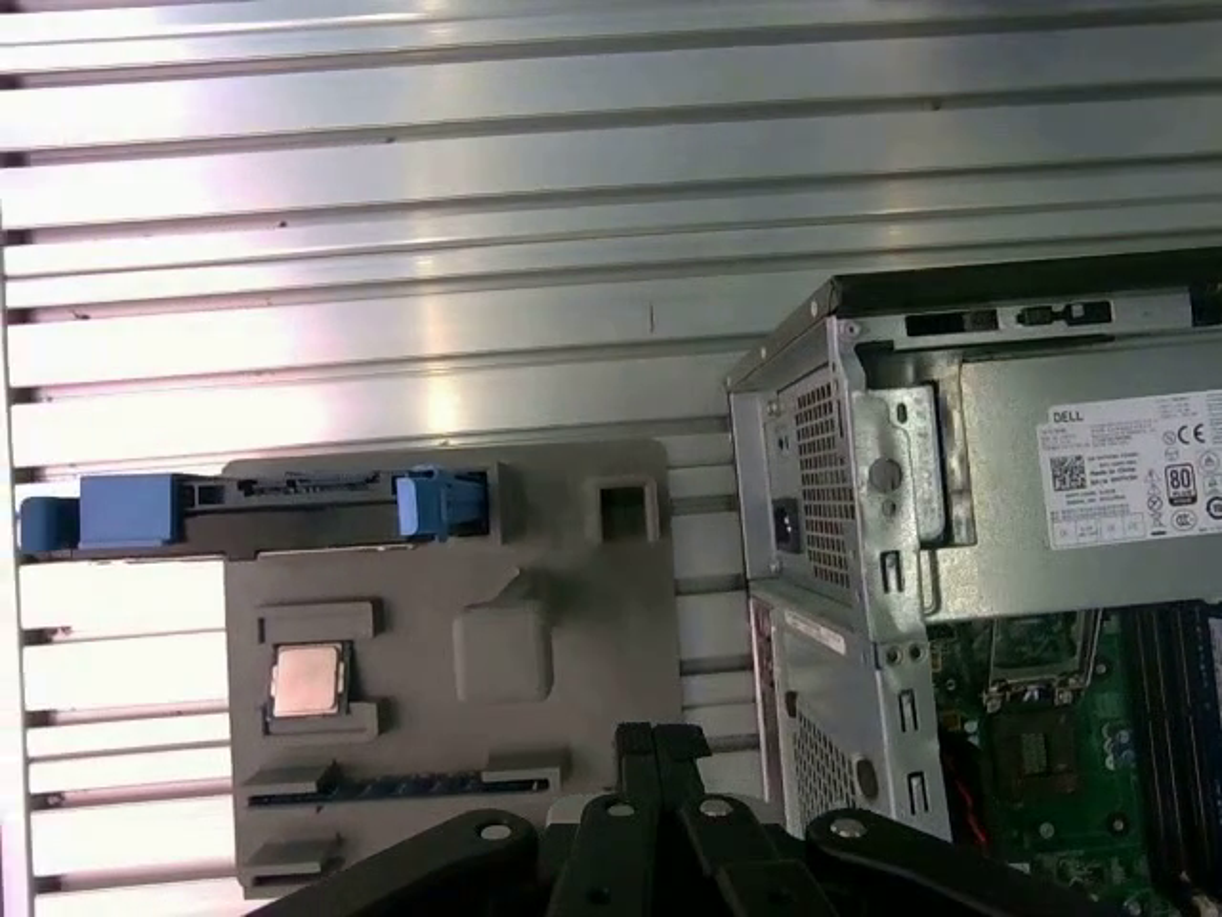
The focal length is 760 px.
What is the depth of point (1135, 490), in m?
0.223
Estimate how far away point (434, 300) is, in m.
0.382
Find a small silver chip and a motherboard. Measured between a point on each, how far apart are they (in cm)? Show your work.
Small silver chip: pixel (308, 673), depth ≈ 35.6 cm
Motherboard: pixel (1033, 688), depth ≈ 35.6 cm
Gap across the image ≈ 34.4 cm
Depth gap = 35.6 − 35.6 = 0.0 cm
Straight-line distance = √(gap across the image² + depth gap²) = √(34.4² + 0.0²) = 34.4 cm
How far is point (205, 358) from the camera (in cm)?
37.8
